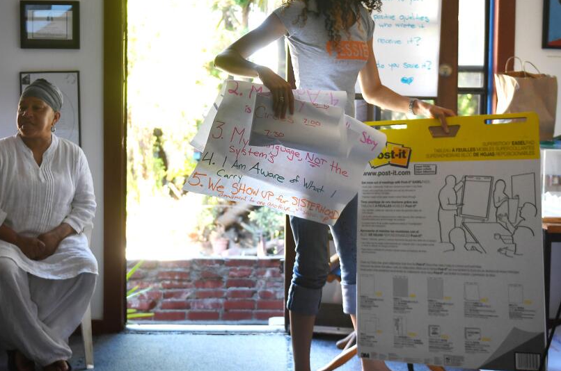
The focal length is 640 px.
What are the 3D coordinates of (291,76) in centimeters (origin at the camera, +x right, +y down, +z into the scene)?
(6, -54, 314)

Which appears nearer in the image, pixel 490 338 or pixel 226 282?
pixel 490 338

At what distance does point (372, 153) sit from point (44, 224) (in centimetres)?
150

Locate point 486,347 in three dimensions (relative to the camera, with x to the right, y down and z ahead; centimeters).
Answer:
(64, 50, 208)

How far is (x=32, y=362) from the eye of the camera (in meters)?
2.68

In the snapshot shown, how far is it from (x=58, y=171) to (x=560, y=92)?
2.52 metres

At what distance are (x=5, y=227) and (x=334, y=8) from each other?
1.64m

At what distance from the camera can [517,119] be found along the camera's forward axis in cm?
225

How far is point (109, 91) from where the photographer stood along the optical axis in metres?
3.11

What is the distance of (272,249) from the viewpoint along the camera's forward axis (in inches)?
225

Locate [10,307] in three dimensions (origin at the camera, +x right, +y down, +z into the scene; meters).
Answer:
(-1.08, 0.49, 2.51)

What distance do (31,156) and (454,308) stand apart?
1831 millimetres

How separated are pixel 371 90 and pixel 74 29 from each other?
62.7 inches

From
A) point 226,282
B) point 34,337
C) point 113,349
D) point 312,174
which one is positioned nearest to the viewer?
point 312,174

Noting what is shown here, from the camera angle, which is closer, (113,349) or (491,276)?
(491,276)

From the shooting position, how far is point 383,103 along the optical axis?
7.64 feet

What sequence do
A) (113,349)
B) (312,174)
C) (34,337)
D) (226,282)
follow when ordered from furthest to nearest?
(226,282) > (113,349) > (34,337) > (312,174)

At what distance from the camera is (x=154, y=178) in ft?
20.5

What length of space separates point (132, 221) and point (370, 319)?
4.13m

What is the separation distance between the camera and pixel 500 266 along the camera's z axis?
207cm

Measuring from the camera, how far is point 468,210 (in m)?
2.08

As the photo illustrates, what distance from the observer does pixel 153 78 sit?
6.17 metres
